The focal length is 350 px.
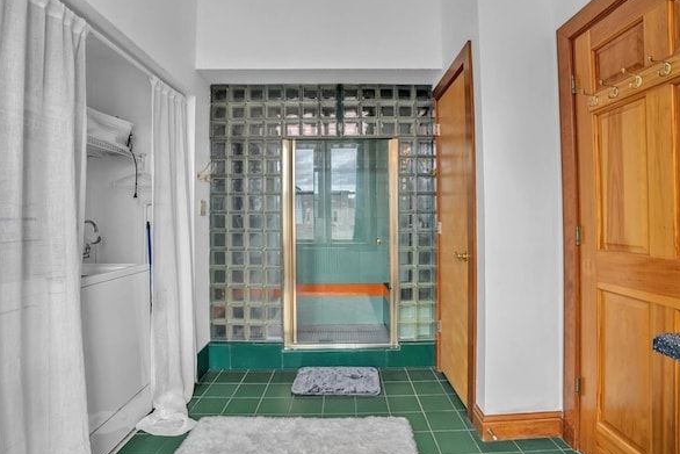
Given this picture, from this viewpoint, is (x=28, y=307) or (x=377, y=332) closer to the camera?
(x=28, y=307)

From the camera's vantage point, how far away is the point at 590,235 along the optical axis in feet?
5.12

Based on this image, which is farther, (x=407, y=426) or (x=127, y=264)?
(x=127, y=264)

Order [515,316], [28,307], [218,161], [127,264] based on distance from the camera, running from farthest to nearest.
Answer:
[218,161]
[127,264]
[515,316]
[28,307]

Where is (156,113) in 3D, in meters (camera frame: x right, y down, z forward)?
(-1.05, -0.65, 2.02)

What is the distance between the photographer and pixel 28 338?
1.26 meters

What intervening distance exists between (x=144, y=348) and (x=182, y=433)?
505 mm

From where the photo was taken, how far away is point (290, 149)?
107 inches

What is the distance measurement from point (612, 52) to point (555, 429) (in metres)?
1.79

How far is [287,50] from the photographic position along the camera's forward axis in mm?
2428

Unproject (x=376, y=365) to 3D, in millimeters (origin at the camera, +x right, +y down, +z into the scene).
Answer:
(281, 1043, 2647)

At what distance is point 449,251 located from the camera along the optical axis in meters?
2.36

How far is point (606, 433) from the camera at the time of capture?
1.49 metres

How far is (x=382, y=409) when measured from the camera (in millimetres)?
2089

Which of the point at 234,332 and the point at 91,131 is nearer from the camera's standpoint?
the point at 91,131

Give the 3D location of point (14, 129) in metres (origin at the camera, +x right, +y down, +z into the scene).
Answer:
(-1.07, -0.32, 1.18)

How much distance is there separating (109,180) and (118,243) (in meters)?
0.41

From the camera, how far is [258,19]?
8.07 feet

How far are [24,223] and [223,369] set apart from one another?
1797 millimetres

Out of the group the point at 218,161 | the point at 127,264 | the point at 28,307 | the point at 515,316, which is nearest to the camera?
the point at 28,307

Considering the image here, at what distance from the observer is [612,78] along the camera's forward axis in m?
1.42

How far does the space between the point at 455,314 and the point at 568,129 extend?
1242 millimetres

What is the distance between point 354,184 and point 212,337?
1625 millimetres
